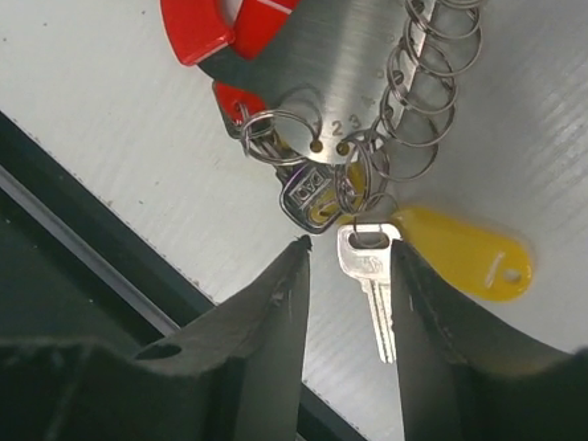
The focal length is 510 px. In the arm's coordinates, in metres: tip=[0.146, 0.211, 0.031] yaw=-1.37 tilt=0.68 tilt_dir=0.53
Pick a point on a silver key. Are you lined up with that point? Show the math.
Silver key: at (366, 262)
Going straight down, the gripper lands at: (361, 228)
Error right in the image ≈ 0.001 m
Error up in the image ≈ -0.012 m
Image right, in the arm's axes = (cos(yaw), sin(yaw)) = (cos(-1.37), sin(-1.37)) = (0.199, -0.980)
Image up, in the arm's axes = (-sin(yaw), cos(yaw)) = (0.980, 0.199)
Move = error right × image right + error up × image up = 0.001 × (0.199, -0.980) + (-0.012) × (0.980, 0.199) = (-0.012, -0.003) m
Target = tip + move = (0.146, 0.211) + (-0.012, -0.003) = (0.134, 0.208) m
Distance to move = √((-0.012)² + (-0.003)²) = 0.012 m
Lined up (within 0.02 m)? 0.012 < 0.02, so yes
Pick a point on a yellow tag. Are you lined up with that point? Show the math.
Yellow tag: at (480, 262)
Going straight down, the gripper lands at: (361, 228)
Error right in the image ≈ 0.038 m
Error up in the image ≈ -0.010 m
Image right, in the arm's axes = (cos(yaw), sin(yaw)) = (cos(-1.37), sin(-1.37)) = (0.199, -0.980)
Image up, in the arm's axes = (-sin(yaw), cos(yaw)) = (0.980, 0.199)
Move = error right × image right + error up × image up = 0.038 × (0.199, -0.980) + (-0.010) × (0.980, 0.199) = (-0.002, -0.039) m
Target = tip + move = (0.146, 0.211) + (-0.002, -0.039) = (0.144, 0.172) m
Distance to move = √((-0.002)² + (-0.039)²) = 0.039 m
Lined up (within 0.02 m)? 0.039 ≥ 0.02, so no
